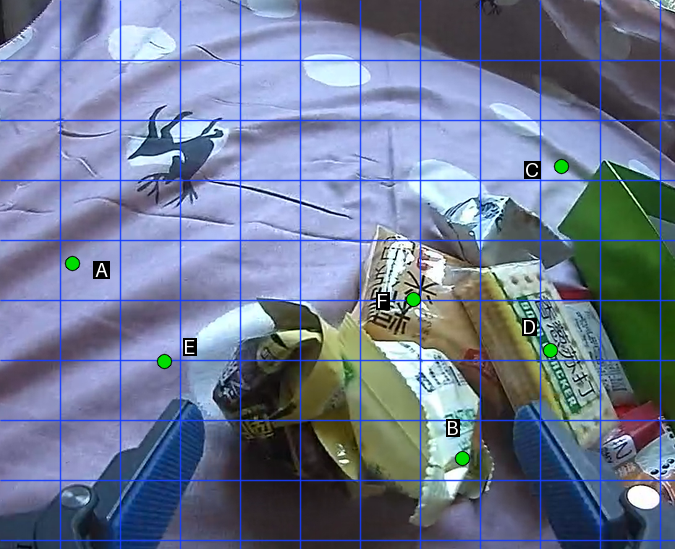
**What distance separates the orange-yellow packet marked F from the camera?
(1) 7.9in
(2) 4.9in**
1

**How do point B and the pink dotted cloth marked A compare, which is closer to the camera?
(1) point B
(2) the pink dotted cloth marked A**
1

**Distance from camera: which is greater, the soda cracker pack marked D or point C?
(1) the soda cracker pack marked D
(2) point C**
2

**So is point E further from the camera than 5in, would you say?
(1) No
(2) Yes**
2

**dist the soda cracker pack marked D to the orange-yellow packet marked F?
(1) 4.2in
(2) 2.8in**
2

